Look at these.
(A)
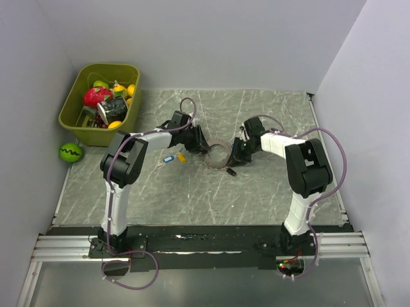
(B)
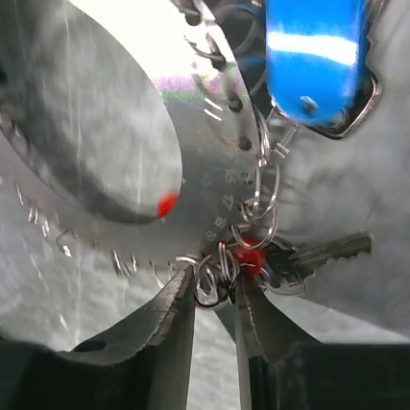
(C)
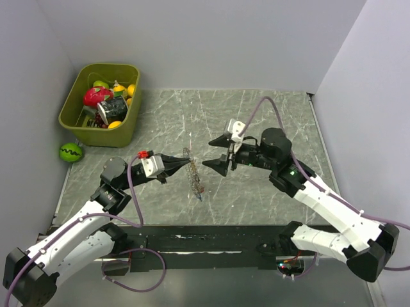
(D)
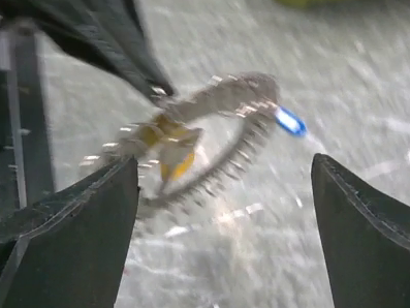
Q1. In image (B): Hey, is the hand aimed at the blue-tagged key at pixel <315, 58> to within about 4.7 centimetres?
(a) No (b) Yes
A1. a

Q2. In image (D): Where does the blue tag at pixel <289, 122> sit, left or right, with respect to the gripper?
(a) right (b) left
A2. a

